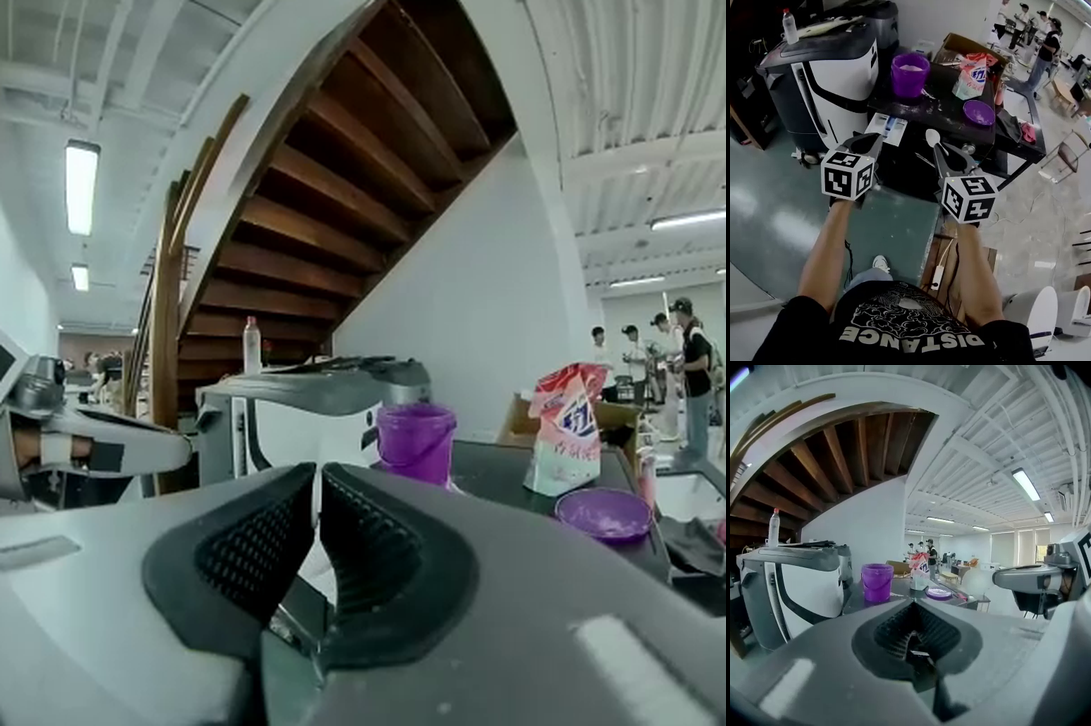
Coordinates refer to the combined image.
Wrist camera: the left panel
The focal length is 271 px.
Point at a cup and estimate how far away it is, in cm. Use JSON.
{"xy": [414, 437], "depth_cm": 47.1}
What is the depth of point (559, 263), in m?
1.241
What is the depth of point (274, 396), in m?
0.811
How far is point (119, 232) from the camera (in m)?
2.419
